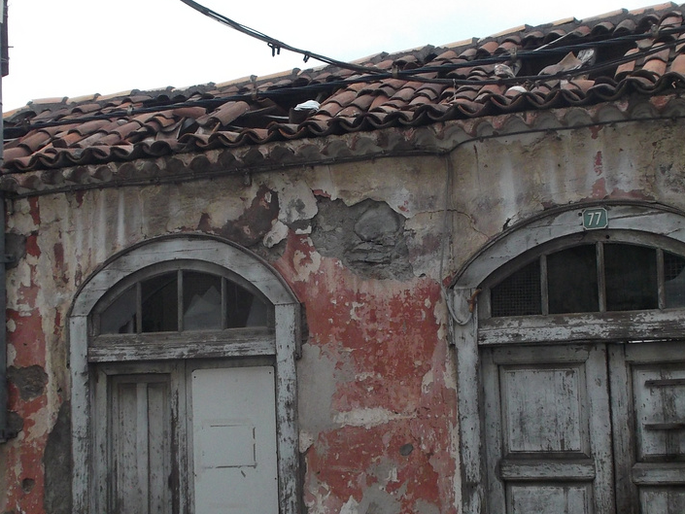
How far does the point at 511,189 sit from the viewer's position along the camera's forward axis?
537 centimetres

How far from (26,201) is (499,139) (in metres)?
3.04

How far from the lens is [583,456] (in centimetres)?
519

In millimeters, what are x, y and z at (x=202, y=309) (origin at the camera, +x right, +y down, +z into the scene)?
(-844, 318, 6081)

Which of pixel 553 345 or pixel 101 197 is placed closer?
pixel 553 345

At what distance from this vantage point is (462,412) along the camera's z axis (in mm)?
5316

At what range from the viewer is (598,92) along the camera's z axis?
16.5ft

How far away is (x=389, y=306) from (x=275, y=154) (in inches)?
42.6

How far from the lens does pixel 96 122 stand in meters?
7.43

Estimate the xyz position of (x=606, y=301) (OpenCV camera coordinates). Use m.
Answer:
(1.38, 0.23, 5.19)

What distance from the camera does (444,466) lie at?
17.5ft

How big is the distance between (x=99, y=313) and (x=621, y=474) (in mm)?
3245

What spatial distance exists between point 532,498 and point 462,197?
1662mm

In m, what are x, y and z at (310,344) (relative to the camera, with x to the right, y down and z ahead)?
(-0.18, 0.50, 5.70)

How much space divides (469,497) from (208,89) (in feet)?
14.5

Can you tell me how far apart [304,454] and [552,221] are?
189 cm

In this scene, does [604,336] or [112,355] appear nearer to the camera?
[604,336]

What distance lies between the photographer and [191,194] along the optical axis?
607cm

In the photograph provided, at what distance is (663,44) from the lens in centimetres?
612

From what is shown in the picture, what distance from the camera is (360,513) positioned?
5.48 metres
